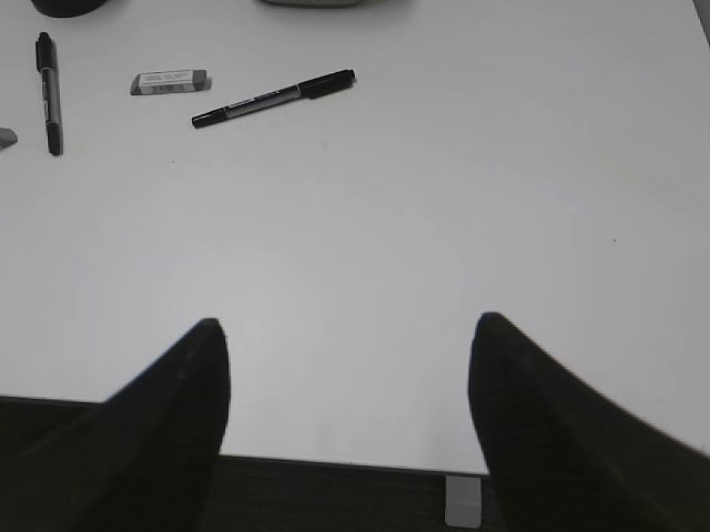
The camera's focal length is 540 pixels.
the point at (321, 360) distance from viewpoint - 13.4 in
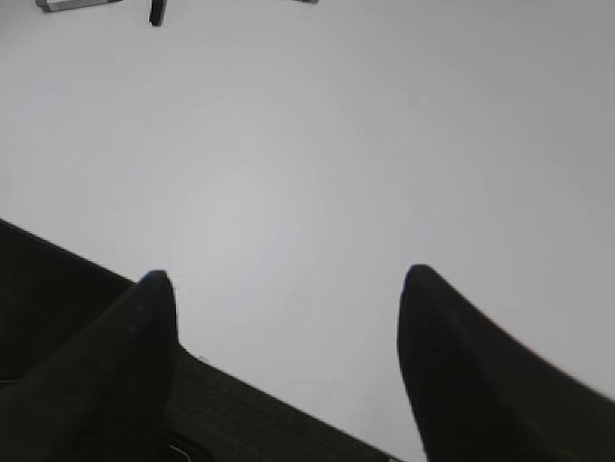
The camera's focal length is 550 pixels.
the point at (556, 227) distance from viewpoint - 14.5 in
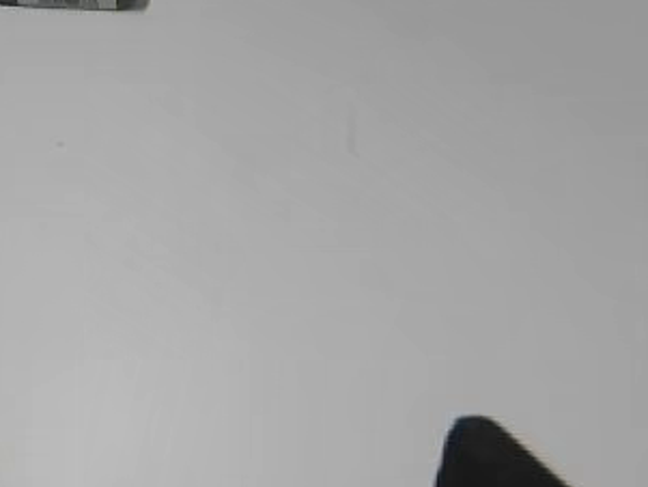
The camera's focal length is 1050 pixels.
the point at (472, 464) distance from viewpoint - 4.2 in
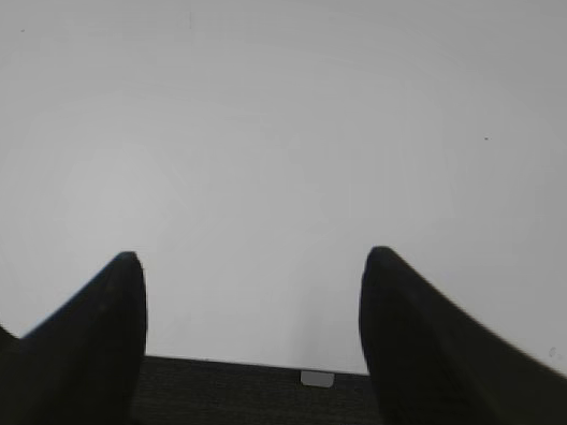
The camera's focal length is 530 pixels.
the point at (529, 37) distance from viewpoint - 15.3 in
